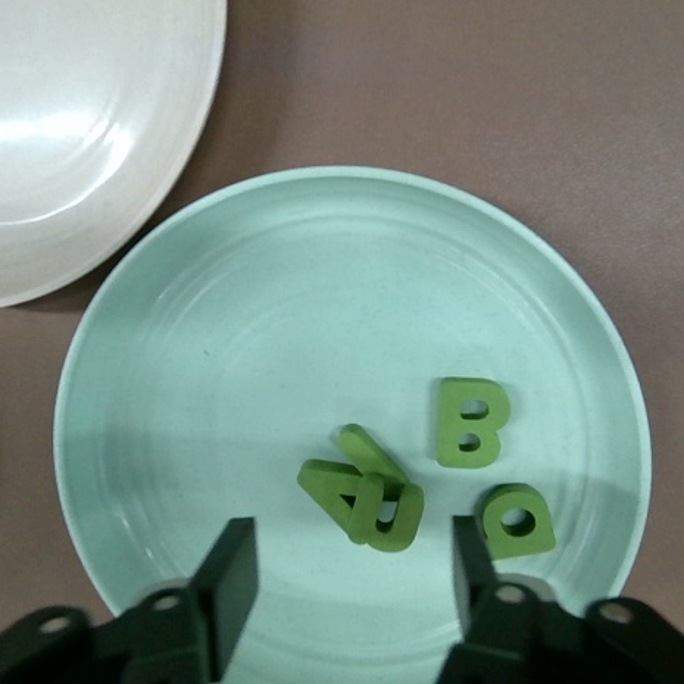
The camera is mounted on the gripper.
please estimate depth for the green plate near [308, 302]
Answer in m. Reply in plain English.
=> Depth: 0.203 m.
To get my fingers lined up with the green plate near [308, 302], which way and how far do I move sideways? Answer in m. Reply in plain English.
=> I'd say 0.018 m left.
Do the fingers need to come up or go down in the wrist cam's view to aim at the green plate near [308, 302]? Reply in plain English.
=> Up, as the camera sees it.
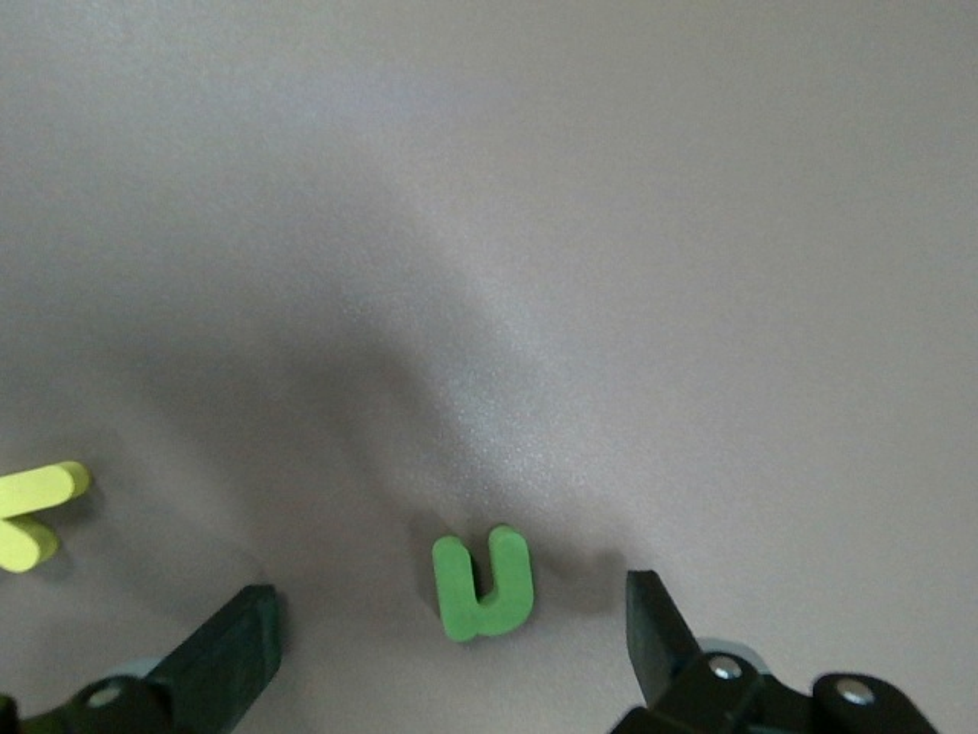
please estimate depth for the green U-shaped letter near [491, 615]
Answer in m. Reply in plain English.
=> Depth: 0.142 m.
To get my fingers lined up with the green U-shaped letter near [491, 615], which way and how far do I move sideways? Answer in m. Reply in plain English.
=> I'd say 0.010 m right.
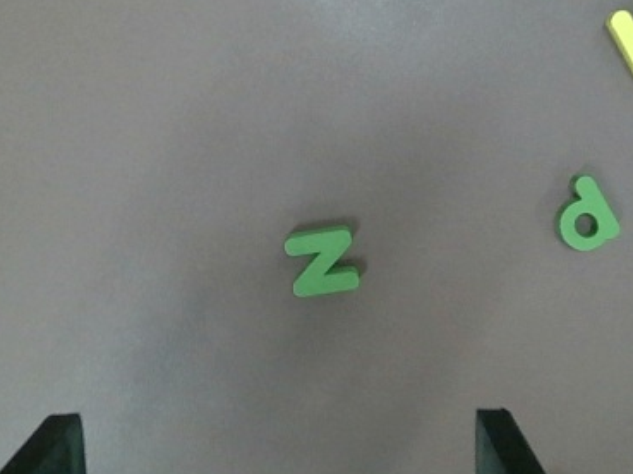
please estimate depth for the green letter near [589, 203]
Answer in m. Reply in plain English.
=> Depth: 0.299 m.
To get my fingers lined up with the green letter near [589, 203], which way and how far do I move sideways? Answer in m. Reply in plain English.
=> I'd say 0.132 m right.
